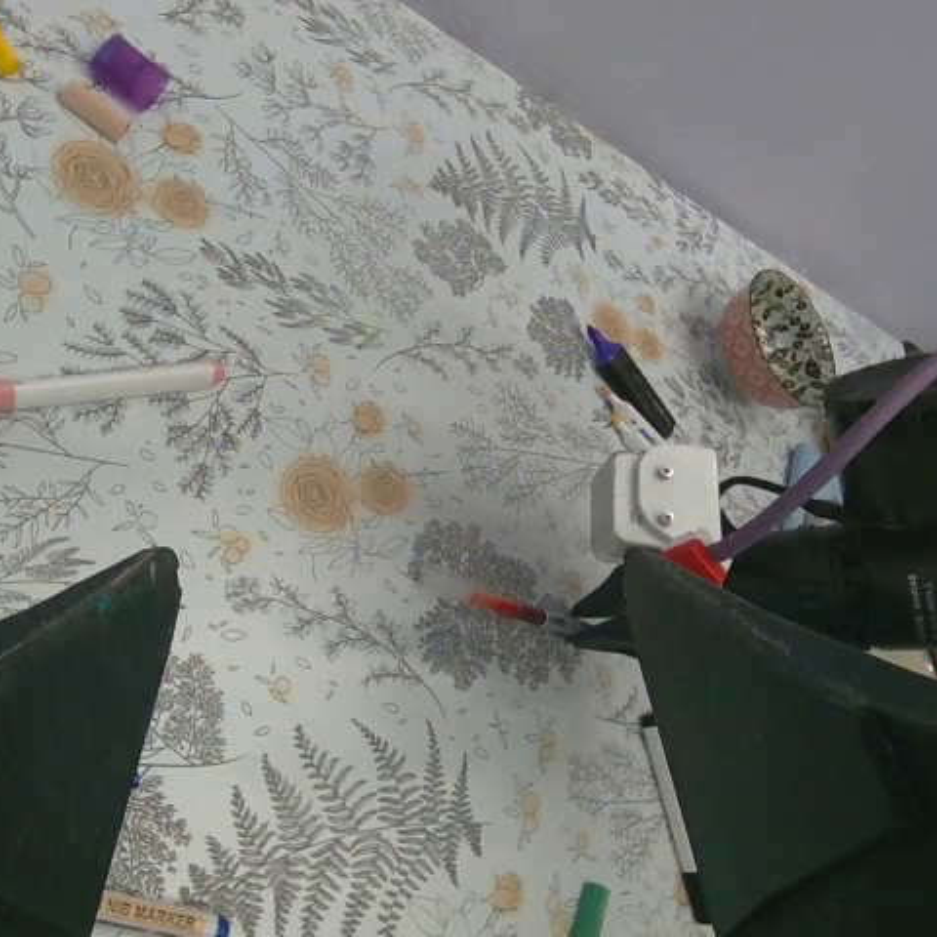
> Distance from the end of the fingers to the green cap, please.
The green cap is 0.341m away.
